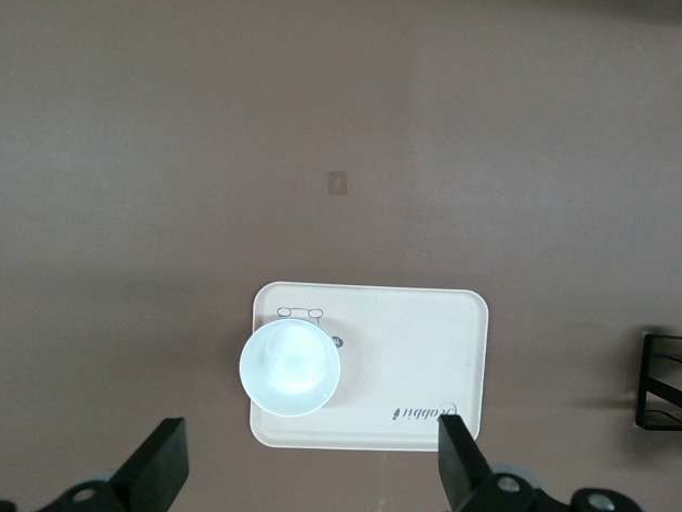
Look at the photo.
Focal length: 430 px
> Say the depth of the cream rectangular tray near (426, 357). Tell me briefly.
560mm or so.
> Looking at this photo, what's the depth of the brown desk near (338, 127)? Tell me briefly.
Roughly 541mm from the viewpoint.
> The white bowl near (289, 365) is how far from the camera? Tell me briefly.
About 540mm from the camera.
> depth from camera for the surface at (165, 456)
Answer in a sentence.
Its depth is about 130mm.
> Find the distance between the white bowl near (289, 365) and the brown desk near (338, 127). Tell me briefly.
Straight line: 309mm.
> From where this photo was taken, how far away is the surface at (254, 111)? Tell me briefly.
About 536mm from the camera.
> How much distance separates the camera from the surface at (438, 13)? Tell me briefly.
Somewhere near 536mm.
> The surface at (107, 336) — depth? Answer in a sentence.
I'd say 547mm.
